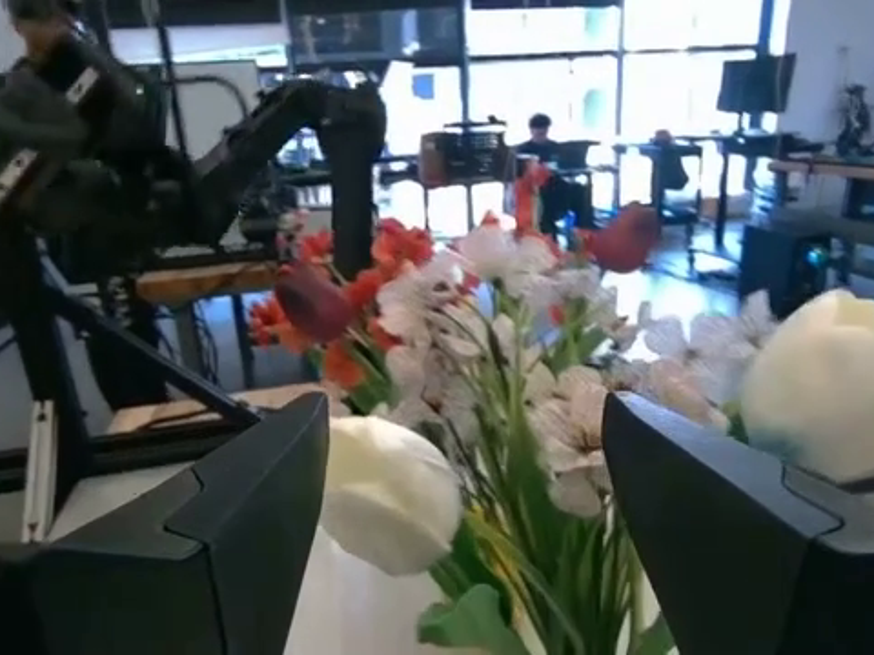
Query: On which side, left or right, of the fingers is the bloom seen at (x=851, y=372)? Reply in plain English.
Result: In this image, the bloom seen at (x=851, y=372) sits on the gripper's right.
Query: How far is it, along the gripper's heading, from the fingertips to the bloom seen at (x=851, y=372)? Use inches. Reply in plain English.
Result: Along where the gripper points, the separation between its tips and the bloom seen at (x=851, y=372) is 1.1 in.
